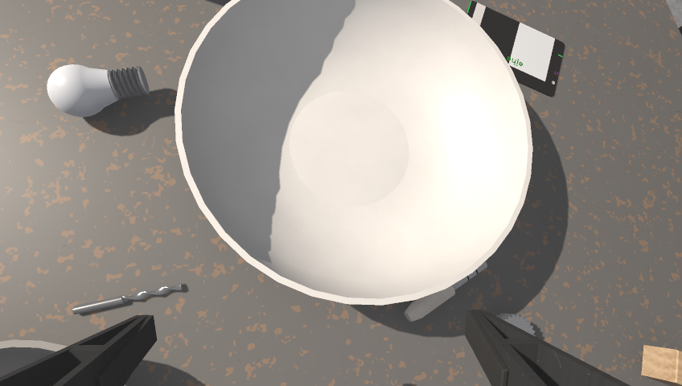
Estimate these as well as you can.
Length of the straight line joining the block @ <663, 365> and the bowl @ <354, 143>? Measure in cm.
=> 24.1
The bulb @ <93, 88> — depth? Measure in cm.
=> 21.1
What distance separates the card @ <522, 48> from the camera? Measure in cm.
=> 30.2
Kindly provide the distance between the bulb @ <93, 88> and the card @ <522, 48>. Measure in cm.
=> 30.0
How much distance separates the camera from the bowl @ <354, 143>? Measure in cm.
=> 25.2
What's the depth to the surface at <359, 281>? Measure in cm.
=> 20.4
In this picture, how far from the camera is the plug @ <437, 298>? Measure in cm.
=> 23.0
